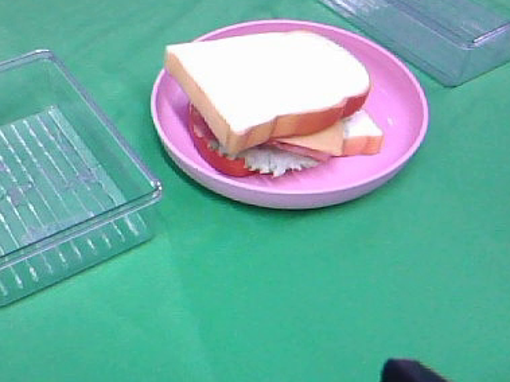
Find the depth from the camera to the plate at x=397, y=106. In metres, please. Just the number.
0.527

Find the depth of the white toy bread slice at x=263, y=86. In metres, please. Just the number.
0.478

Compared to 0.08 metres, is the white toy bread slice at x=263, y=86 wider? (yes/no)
yes

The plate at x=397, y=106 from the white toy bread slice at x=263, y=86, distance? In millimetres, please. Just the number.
124

